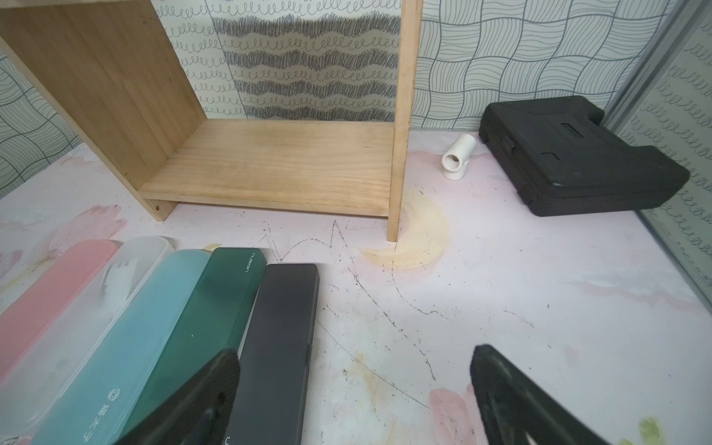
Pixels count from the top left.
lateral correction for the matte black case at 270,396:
left
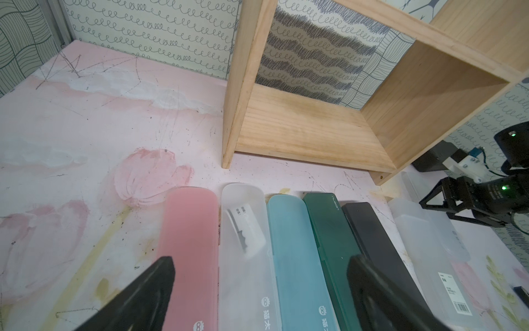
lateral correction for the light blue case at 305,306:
right
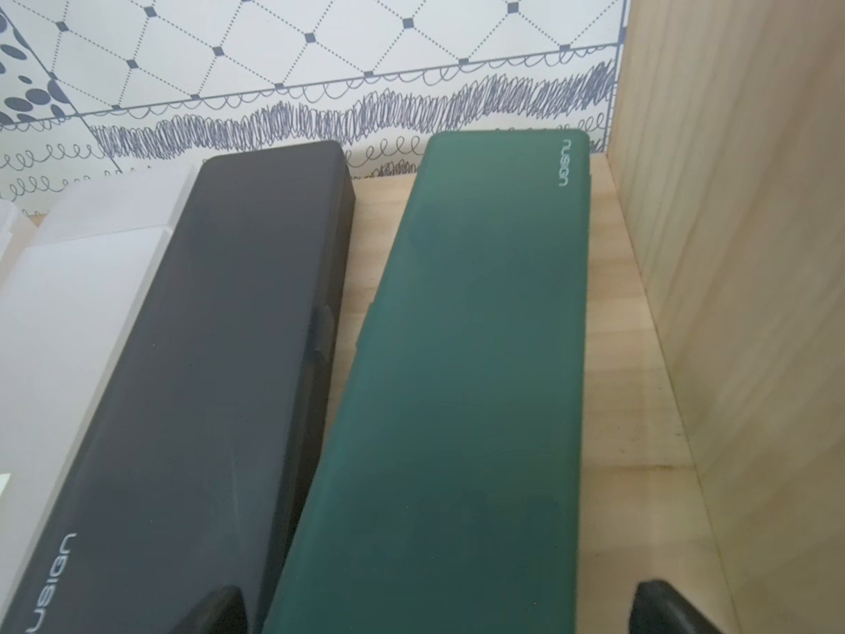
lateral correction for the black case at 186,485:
left
